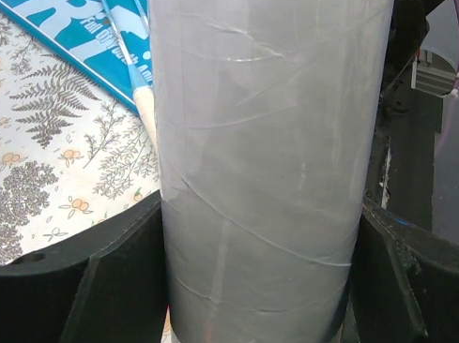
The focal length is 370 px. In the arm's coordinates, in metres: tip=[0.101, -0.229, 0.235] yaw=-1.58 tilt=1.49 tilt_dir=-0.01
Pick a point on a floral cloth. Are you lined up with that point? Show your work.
Floral cloth: at (63, 157)
Spot straight below the gripper: (260, 191)
Gap right in the picture ≈ -0.188 m
Gap up in the picture ≈ 0.141 m
Picture right, in the arm's axes = (cos(yaw), sin(yaw)) = (cos(-1.58), sin(-1.58)) = (-0.009, -1.000)
Picture up, in the arm's axes = (-sin(yaw), cos(yaw)) = (1.000, -0.009)
Move = gap right * picture right + gap up * picture up = -0.188 * (-0.009, -1.000) + 0.141 * (1.000, -0.009) = (0.143, 0.187) m
New position = tip + move = (0.101, -0.229) + (0.143, 0.187) = (0.244, -0.042) m
Length of the move = sqrt(0.143^2 + 0.187^2) = 0.235 m
Lined up (within 0.02 m)? 0.235 >= 0.02, so no
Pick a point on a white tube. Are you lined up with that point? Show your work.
White tube: at (269, 9)
Spot straight below the gripper: (260, 191)
Gap right in the picture ≈ -0.008 m (as if seen from straight overhead; perspective puts the point's pixel right of the landing spot)
Gap up in the picture ≈ -0.009 m (as if seen from straight overhead; perspective puts the point's pixel above the landing spot)
Picture right, in the arm's axes = (cos(yaw), sin(yaw)) = (cos(-1.58), sin(-1.58)) = (-0.009, -1.000)
Picture up, in the arm's axes = (-sin(yaw), cos(yaw)) = (1.000, -0.009)
Move = gap right * picture right + gap up * picture up = -0.008 * (-0.009, -1.000) + (-0.009) * (1.000, -0.009) = (-0.009, 0.008) m
New position = tip + move = (0.101, -0.229) + (-0.009, 0.008) = (0.092, -0.221) m
Length of the move = sqrt((-0.009)^2 + 0.008^2) = 0.012 m
Lined up (within 0.02 m)? 0.012 < 0.02, so yes
